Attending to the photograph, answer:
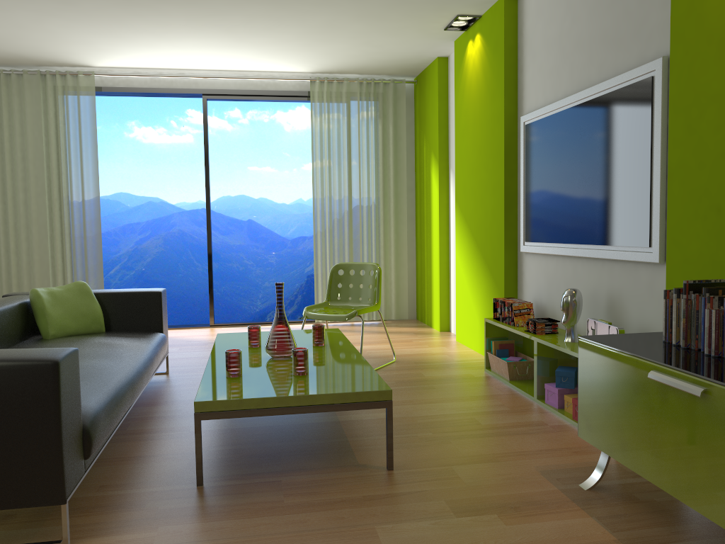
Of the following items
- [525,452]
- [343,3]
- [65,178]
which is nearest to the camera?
[525,452]

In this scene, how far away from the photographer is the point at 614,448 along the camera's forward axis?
7.42ft

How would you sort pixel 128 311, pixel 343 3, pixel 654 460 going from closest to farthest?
pixel 654 460, pixel 128 311, pixel 343 3

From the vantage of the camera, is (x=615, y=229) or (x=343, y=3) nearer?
(x=615, y=229)

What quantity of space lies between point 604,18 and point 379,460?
2.56 metres

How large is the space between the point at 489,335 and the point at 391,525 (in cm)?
243

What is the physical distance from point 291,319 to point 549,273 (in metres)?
9.35

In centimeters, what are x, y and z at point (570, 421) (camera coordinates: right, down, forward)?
(108, 78, 325)

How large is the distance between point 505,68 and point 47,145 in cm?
446

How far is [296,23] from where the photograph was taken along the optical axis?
4.94 metres

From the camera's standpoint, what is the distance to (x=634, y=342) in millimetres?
2355

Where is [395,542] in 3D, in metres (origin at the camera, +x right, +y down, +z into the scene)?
(0.11, 0.88, 2.05)

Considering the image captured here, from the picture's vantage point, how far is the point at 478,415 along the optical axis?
341cm

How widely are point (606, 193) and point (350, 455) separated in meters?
1.89

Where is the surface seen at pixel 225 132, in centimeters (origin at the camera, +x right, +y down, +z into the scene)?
(-273, -278, 1253)

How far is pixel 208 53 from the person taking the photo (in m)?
5.72

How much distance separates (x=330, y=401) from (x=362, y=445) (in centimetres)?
49

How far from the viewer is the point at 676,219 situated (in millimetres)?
2669

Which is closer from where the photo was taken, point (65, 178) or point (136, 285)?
point (65, 178)

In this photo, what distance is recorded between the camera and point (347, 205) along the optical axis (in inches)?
262

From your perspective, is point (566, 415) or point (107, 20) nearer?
point (566, 415)

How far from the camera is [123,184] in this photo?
11991 mm

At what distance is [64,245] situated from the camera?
20.3 feet
